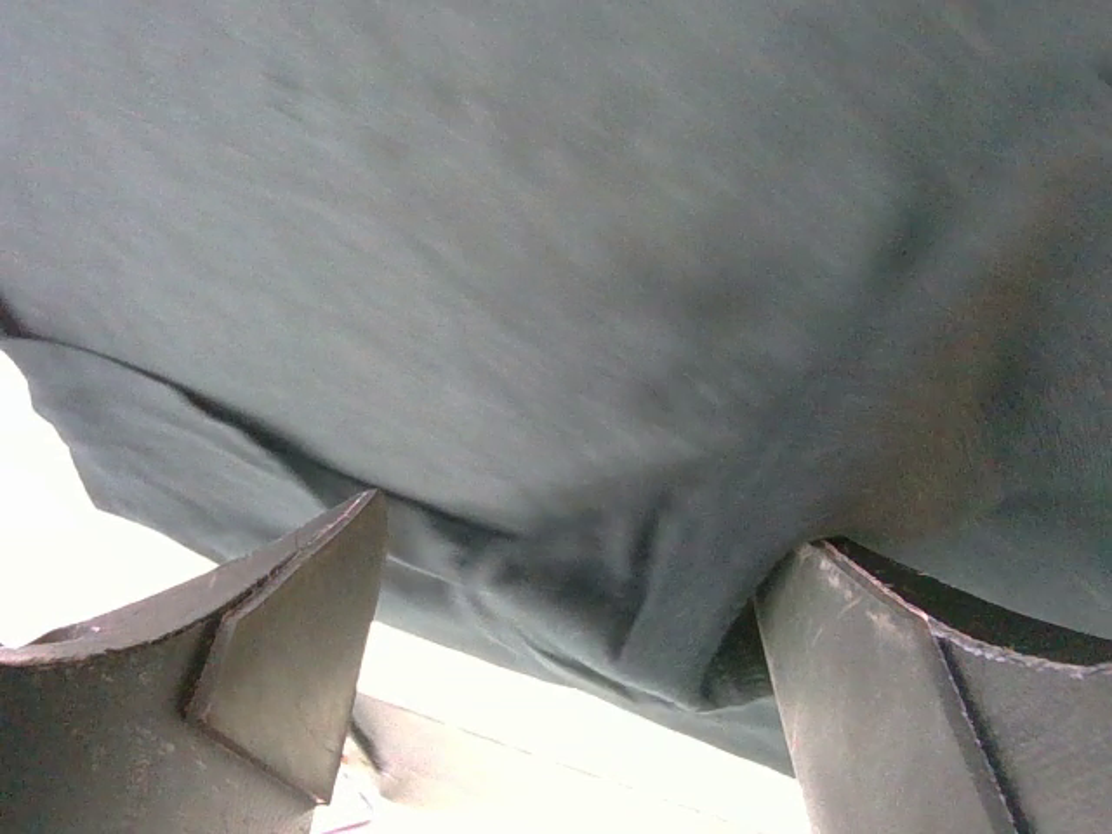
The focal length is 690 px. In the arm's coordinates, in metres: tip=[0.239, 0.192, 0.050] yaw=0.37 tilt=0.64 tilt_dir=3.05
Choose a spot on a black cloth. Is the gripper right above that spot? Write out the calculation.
Black cloth: at (666, 294)
Where the gripper would land: (653, 420)
Error right in the image: about 0.001 m
Error up in the image: about 0.036 m
Image right, in the arm's axes = (cos(yaw), sin(yaw)) = (cos(0.37), sin(0.37)) = (0.932, 0.362)
Image up, in the arm's axes = (-sin(yaw), cos(yaw)) = (-0.362, 0.932)
Move = error right * image right + error up * image up = 0.001 * (0.932, 0.362) + 0.036 * (-0.362, 0.932) = (-0.012, 0.034) m
Target = tip + move = (0.239, 0.192) + (-0.012, 0.034) = (0.227, 0.226) m
Distance to move = sqrt((-0.012)^2 + 0.034^2) = 0.036 m
Lined up (within 0.02 m)? 0.036 >= 0.02, so no
